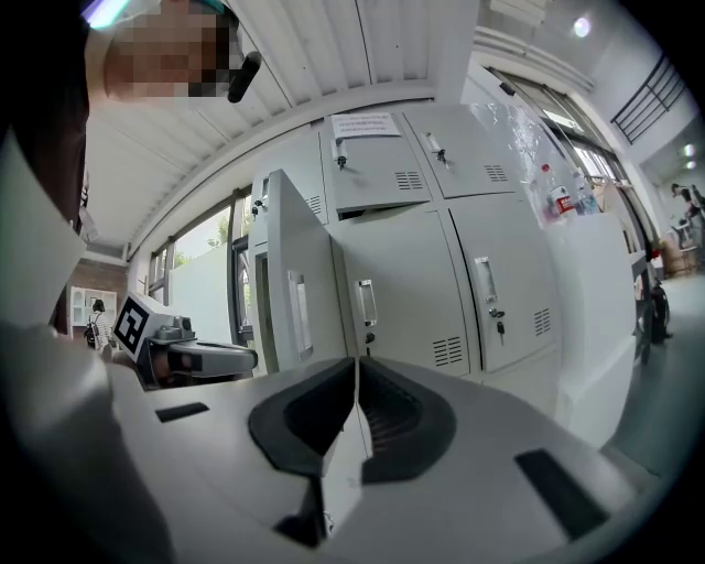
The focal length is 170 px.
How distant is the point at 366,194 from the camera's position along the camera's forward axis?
397 mm

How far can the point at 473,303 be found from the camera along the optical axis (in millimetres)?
349

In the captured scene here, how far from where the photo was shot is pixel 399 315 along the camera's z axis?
1.236 feet

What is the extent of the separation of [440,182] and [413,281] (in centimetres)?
29.2

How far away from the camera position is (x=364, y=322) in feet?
1.28

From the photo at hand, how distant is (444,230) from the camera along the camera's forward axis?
15.01 inches

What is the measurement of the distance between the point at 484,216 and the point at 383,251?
0.29m

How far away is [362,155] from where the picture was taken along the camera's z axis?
41.7cm

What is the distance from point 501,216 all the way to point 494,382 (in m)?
0.45

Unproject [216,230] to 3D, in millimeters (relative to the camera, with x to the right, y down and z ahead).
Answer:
(-1690, -571, 1653)

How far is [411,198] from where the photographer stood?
39.7 centimetres

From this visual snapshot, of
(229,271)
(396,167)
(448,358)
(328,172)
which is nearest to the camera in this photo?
(448,358)

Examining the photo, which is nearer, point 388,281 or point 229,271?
point 388,281

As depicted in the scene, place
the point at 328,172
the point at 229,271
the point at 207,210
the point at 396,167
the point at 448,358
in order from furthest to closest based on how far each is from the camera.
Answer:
the point at 207,210, the point at 229,271, the point at 328,172, the point at 396,167, the point at 448,358

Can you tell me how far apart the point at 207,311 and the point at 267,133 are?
1.93 meters

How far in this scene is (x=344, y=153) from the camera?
1.365 ft

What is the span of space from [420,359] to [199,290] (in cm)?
235.2

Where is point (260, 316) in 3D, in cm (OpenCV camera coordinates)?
(-28.5, 11.9, 45.8)

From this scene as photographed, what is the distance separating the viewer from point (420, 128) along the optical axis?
43.1cm

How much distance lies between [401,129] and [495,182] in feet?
1.13

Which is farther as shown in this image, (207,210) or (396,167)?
(207,210)

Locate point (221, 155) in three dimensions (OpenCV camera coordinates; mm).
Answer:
(-1326, -1215, 1172)

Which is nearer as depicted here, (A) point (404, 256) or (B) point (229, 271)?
(A) point (404, 256)
